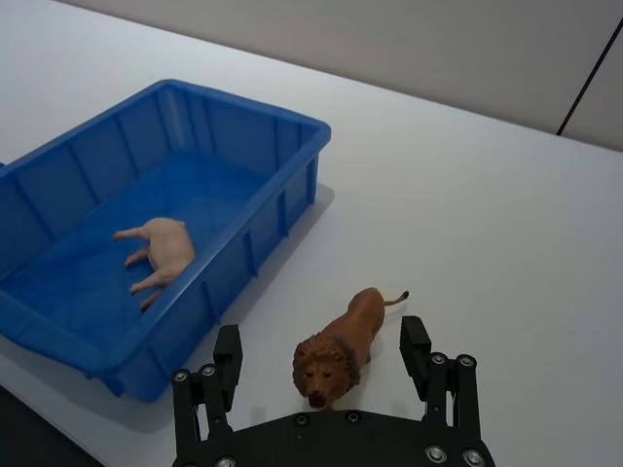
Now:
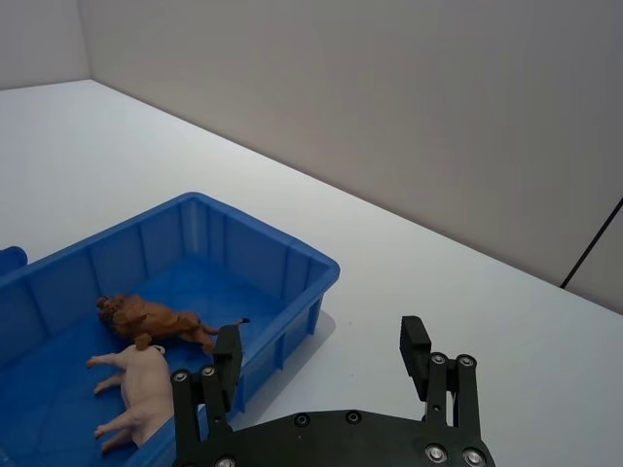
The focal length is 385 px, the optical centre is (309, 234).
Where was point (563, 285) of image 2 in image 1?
[559, 132]
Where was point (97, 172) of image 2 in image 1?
[63, 89]
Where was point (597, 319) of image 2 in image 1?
[593, 158]
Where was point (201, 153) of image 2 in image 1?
[170, 56]
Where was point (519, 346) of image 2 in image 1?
[518, 190]
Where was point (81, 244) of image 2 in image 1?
[60, 140]
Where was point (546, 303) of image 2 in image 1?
[543, 150]
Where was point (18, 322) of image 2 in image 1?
[18, 223]
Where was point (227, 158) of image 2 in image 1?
[197, 57]
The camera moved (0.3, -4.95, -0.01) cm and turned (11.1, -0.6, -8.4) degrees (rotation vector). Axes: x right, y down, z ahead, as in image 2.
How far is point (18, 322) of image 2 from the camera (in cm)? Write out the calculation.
Same point in image 1: (18, 223)
Lens distortion: small
With the camera's turn undone = (18, 223) rotated by (-11.1, 0.6, 8.4) degrees = (23, 255)
Shift in y = 255 - 322 = -67 px
Pixels from centre = 255 - 234 = 21 px
Depth = (focal length * move down - pixels from centre * move ahead) / shift = (385 * (-4.95) - 21 * (-0.01)) / (-67) = (-1905.75 - (-0.21)) / (-67) = -1905.54 / (-67) = 28.4 cm
